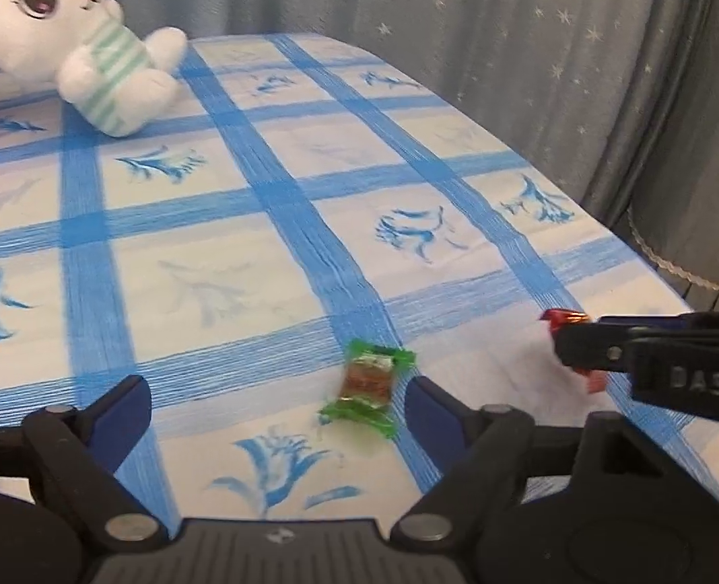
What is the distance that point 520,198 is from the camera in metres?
0.343

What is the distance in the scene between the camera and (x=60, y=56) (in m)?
0.249

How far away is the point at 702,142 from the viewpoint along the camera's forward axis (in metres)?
0.897

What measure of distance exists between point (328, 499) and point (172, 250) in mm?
150

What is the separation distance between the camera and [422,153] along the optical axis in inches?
14.45

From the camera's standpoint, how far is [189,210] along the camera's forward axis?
0.272m

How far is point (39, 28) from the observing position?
0.226 meters

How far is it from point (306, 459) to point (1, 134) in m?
0.339

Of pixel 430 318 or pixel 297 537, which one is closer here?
pixel 297 537

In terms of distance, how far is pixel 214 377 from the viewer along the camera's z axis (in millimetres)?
199

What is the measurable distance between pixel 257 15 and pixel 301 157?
367mm

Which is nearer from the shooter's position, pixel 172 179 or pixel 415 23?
pixel 172 179

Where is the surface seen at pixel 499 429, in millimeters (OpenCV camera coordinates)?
(28, 27, 95)

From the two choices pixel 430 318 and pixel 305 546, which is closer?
pixel 305 546

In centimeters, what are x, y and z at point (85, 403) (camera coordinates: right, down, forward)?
(-10.7, 4.6, 17.5)

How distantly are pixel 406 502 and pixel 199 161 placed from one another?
0.245 meters

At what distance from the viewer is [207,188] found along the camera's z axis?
0.290 metres
